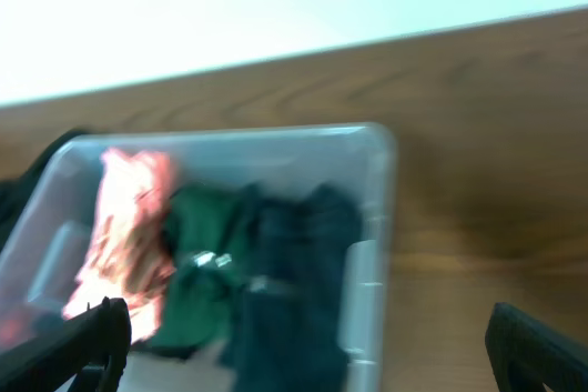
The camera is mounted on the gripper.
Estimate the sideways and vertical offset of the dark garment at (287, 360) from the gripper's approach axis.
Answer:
Left: 0.7in and down: 7.1in
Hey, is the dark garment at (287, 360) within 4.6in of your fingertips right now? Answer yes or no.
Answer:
No
